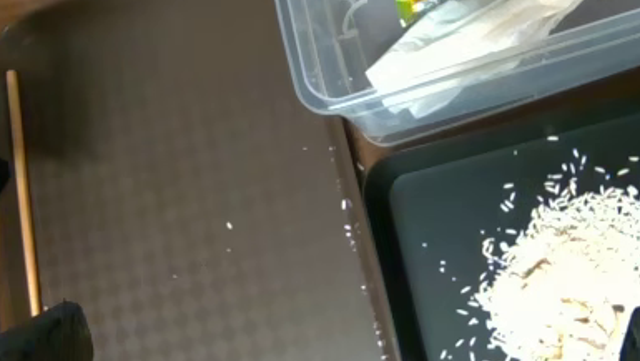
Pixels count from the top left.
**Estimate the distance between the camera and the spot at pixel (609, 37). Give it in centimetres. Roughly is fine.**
25 centimeters

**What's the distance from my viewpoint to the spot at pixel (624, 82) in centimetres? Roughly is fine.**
34 centimeters

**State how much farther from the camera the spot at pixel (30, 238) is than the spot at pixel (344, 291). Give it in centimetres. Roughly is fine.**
8 centimeters

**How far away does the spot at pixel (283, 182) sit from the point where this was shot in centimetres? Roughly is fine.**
40 centimeters

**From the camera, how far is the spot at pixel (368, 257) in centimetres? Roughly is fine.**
37 centimeters

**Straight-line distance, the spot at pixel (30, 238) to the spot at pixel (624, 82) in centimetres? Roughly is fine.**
47 centimeters

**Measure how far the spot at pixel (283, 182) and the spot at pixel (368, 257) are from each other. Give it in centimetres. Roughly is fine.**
8 centimeters

